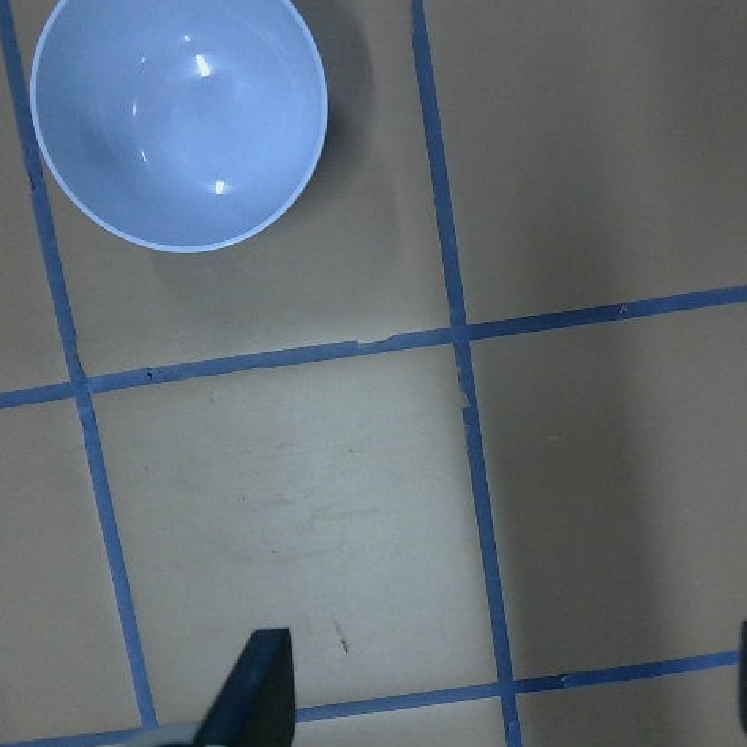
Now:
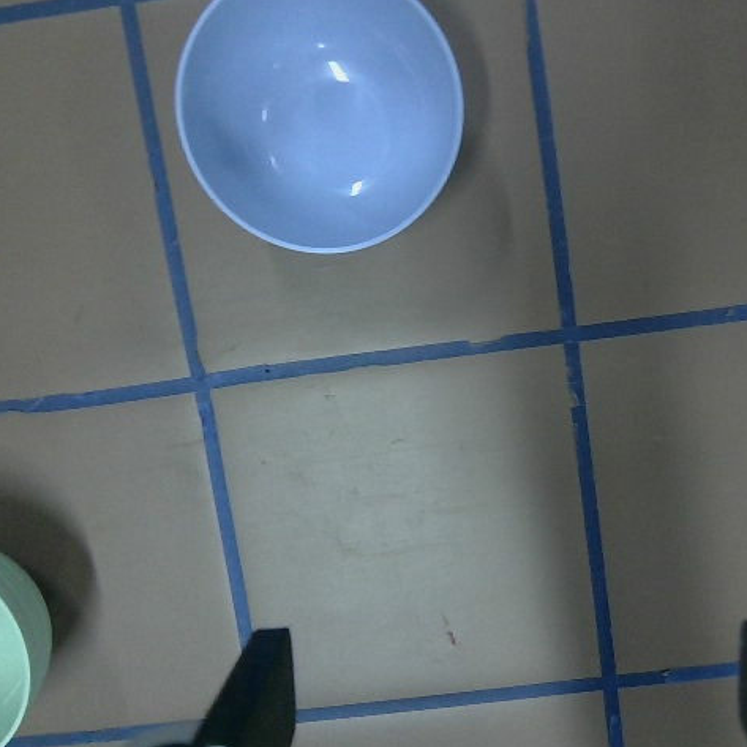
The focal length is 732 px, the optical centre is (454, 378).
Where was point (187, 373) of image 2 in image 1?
[66, 378]
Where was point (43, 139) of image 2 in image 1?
out of view
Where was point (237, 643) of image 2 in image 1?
[127, 655]
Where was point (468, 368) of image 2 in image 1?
[356, 369]
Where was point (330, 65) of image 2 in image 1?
[197, 58]
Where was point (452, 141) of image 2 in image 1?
[316, 135]
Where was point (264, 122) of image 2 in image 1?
[134, 118]
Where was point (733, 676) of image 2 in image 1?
[635, 681]
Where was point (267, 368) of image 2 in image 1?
[149, 371]
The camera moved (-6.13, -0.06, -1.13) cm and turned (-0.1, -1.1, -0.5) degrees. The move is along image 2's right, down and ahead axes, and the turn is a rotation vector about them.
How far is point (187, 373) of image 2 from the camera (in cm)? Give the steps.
Match in image 1: (66, 378)
Lens distortion: small
With the camera's turn undone = (66, 378) rotated by (0.1, 1.1, 0.5) degrees = (84, 373)
Disparity in x = 84 - 187 = -103 px
Pixels from centre = 84 - 454 = -370 px
Depth = (focal length · move right - pixels from centre · move ahead) / disparity = (732 · (-6.13) - (-370) · (-1.13)) / (-103) = (-4487.16 - 418.1) / (-103) = -4905.26 / (-103) = 47.6 cm
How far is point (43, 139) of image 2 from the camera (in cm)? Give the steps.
Match in image 1: out of view, so can't triangulate
Depth ≈ 45.8 cm
